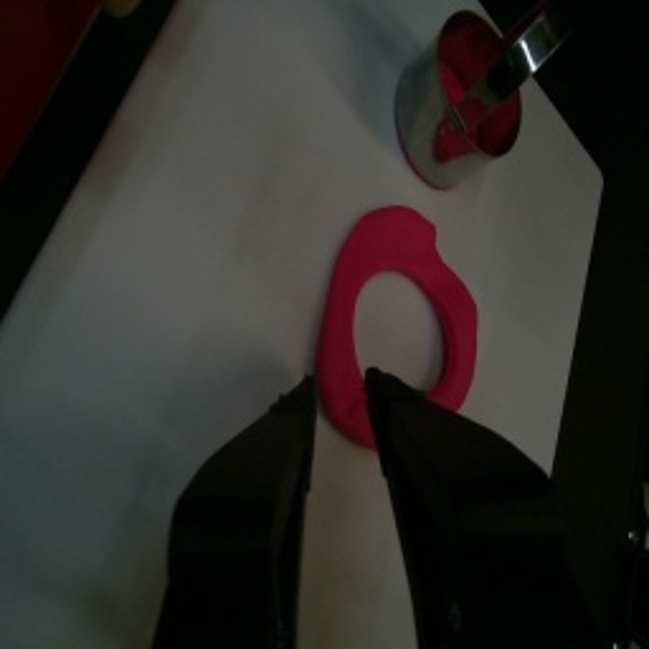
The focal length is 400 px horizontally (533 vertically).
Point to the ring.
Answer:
(346,302)

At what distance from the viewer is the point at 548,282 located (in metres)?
0.283

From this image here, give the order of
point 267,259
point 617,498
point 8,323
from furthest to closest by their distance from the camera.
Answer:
point 617,498 → point 267,259 → point 8,323

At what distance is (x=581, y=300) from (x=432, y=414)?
26.1cm

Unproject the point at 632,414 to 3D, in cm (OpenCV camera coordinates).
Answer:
(25.3, 5.3, 32.5)

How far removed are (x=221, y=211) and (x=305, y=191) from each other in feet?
0.145

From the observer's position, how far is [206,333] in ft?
0.570

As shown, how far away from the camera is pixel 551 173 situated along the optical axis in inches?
11.70

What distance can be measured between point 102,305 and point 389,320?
0.452 feet

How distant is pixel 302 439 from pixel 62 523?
0.102 meters

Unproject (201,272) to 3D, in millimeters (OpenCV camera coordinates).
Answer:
(-56, -19, 175)

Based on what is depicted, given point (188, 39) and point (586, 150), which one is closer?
point (188, 39)

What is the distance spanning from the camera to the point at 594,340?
0.306m

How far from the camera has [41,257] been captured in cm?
14.8

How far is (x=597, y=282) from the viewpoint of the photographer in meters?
0.313

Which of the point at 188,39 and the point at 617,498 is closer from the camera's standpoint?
the point at 188,39

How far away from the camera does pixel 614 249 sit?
0.330 meters

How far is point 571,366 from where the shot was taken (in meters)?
0.290
